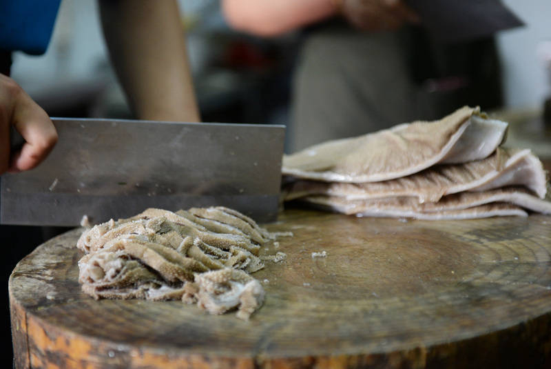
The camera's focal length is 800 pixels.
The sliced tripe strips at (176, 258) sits 67 centimeters from the camera.
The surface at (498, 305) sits 63 centimeters from the camera.
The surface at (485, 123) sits 84 centimeters from the camera.
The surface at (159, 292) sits 65 centimeters from the camera.
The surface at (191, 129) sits 81 centimeters from the camera.
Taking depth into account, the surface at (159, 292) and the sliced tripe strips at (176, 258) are 3 centimeters apart.
